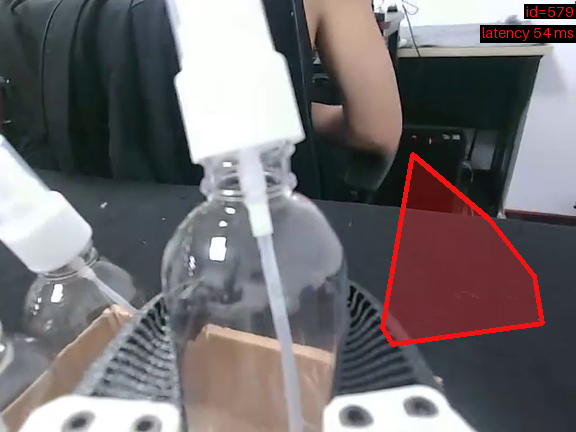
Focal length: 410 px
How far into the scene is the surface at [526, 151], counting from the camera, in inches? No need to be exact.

57

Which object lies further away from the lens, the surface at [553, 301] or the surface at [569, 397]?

surface at [553, 301]

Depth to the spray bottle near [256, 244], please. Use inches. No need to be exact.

4

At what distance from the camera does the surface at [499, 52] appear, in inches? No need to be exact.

47

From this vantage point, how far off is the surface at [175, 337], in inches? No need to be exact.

4

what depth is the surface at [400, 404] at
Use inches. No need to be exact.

3

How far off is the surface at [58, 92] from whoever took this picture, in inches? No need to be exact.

16

